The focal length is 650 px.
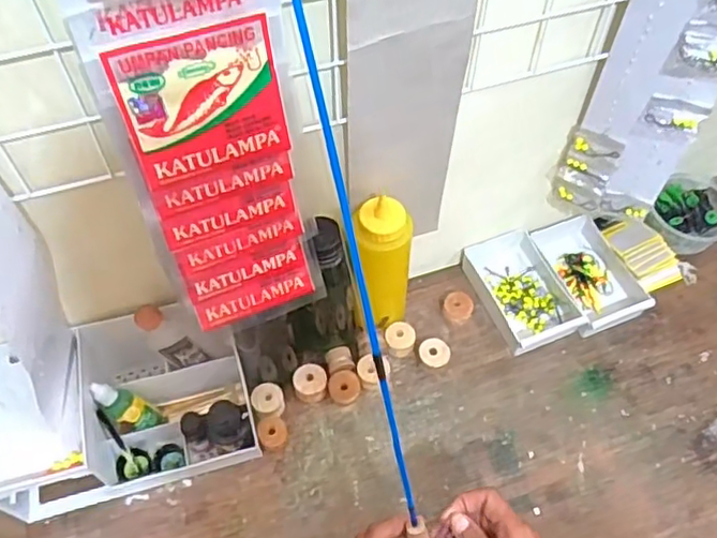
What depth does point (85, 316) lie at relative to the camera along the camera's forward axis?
640mm

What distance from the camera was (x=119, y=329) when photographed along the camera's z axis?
2.337 feet

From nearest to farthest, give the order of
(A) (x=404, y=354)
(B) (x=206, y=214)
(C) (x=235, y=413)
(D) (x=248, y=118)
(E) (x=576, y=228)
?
(D) (x=248, y=118) → (B) (x=206, y=214) → (C) (x=235, y=413) → (A) (x=404, y=354) → (E) (x=576, y=228)

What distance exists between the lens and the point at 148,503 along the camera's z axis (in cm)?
64.4

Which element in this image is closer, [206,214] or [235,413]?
[206,214]

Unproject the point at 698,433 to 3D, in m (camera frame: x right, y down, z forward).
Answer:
(0.353, 0.171, 0.669)

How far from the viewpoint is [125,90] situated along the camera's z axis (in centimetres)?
39.8

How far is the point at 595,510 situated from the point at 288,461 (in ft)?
1.004

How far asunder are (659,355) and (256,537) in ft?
1.538

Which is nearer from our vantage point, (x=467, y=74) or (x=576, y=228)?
(x=467, y=74)

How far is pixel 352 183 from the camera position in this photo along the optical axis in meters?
0.596

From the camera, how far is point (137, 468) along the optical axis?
0.656 meters

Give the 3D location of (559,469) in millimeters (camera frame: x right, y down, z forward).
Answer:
(203, 202, 652)

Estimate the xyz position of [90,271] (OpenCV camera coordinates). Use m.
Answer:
(-0.247, 0.003, 0.614)

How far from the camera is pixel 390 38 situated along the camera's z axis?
47.1 centimetres

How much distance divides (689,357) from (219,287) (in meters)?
0.518

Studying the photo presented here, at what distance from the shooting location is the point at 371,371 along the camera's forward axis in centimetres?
70.3

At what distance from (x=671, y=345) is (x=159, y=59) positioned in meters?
0.607

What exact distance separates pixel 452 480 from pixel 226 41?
46.7 centimetres

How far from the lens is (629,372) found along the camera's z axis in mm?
707

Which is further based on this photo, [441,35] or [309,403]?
[309,403]

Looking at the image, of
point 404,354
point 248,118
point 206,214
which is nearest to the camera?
point 248,118

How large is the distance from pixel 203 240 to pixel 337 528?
12.34 inches
